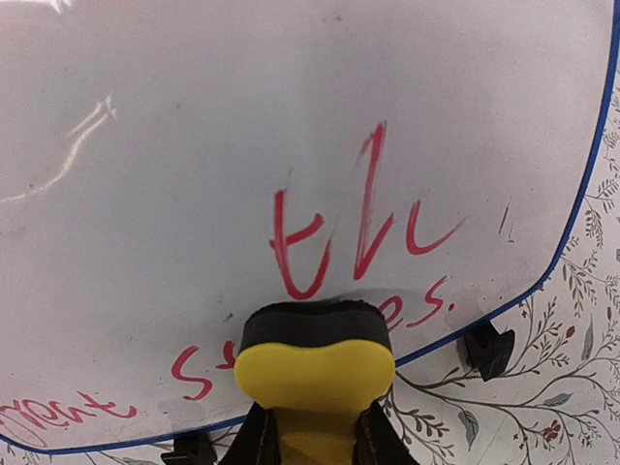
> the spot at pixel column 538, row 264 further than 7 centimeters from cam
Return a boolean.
True
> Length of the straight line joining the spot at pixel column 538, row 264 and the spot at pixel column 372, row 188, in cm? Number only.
10.8
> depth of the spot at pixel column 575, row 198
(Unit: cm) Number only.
10.6
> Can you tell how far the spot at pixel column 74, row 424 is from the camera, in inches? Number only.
3.8
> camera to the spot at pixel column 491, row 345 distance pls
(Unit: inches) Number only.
5.0
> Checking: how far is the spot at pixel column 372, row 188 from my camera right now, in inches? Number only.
2.8
